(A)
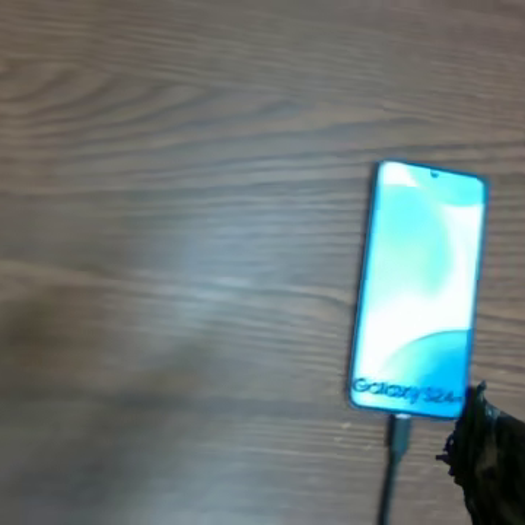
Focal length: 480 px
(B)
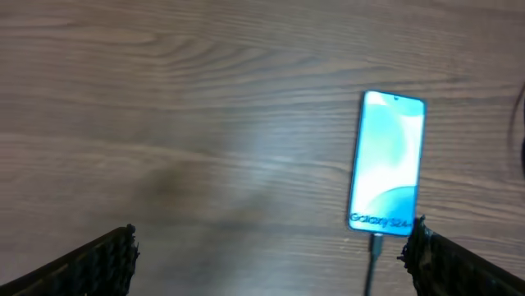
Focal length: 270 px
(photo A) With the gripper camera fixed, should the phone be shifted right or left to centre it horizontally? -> left
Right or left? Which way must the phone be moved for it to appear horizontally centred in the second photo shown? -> left
